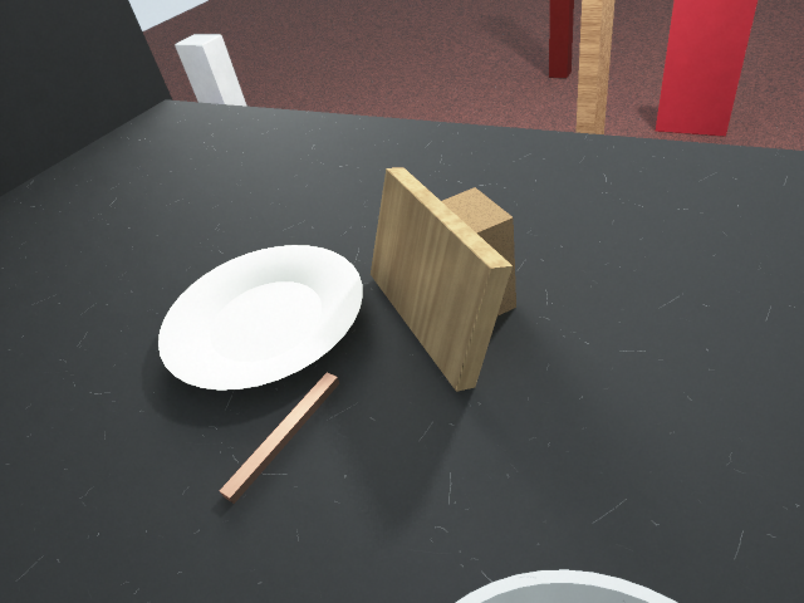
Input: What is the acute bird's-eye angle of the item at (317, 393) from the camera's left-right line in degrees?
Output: about 56 deg
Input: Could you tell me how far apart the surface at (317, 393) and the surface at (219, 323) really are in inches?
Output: about 4.7 in
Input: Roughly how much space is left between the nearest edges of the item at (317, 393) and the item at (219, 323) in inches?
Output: about 0.4 in
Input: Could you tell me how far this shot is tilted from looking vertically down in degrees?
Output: about 49 deg
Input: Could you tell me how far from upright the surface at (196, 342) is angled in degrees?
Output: about 65 deg
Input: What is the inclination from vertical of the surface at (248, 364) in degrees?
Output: about 68 deg
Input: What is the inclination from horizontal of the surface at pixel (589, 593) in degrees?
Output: about 90 deg
